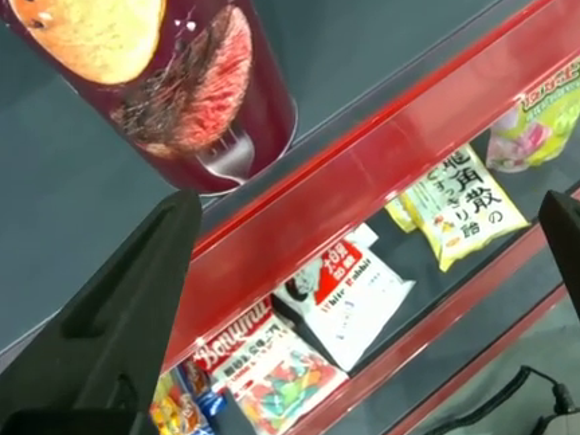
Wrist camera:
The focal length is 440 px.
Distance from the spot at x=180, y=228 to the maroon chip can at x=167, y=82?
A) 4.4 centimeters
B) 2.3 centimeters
A)
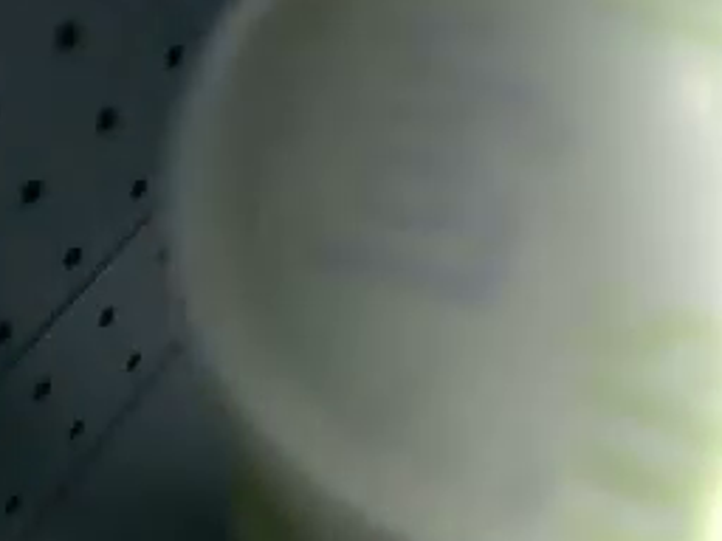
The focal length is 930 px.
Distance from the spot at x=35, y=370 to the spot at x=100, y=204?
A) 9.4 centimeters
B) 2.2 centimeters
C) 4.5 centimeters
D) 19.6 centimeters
C)
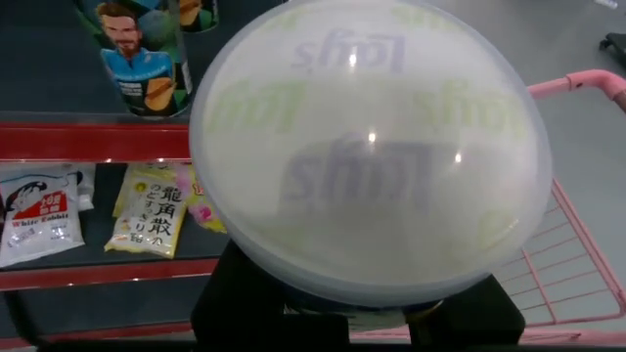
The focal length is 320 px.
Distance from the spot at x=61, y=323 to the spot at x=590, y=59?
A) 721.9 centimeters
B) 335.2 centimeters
B)
